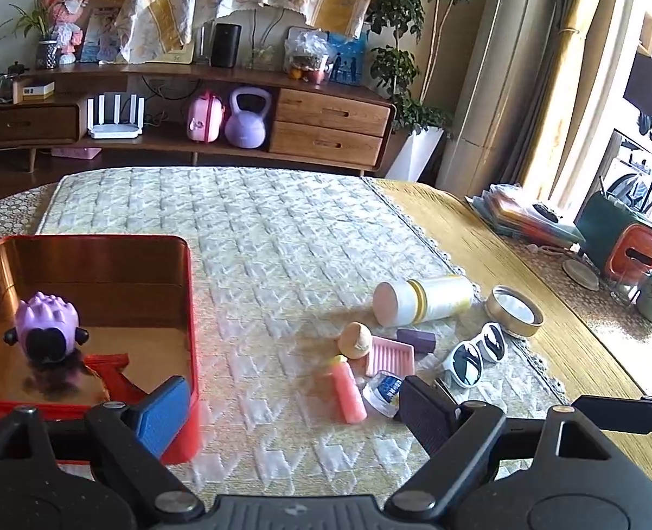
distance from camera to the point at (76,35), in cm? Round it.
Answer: 139
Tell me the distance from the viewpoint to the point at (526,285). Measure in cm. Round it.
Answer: 56
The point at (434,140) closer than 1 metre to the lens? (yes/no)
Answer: no
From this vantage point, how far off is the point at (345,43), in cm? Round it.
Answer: 176
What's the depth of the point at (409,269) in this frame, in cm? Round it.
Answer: 51
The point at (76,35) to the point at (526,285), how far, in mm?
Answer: 1986
